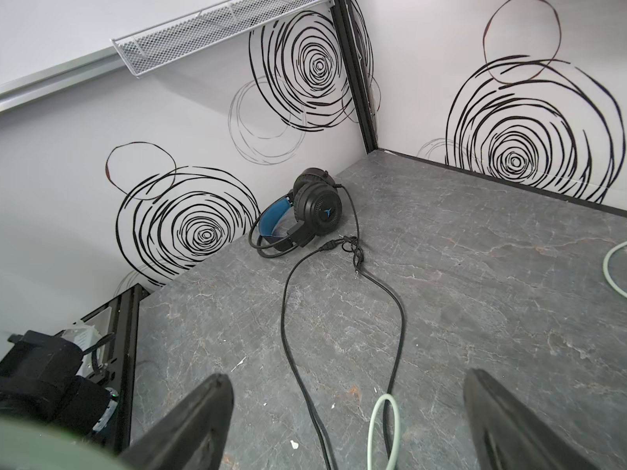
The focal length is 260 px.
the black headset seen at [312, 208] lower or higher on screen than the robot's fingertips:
higher
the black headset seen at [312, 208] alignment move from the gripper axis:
left: 5.9 cm and down: 9.6 cm
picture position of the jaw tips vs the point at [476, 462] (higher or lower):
higher
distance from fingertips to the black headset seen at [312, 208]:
41.9 cm
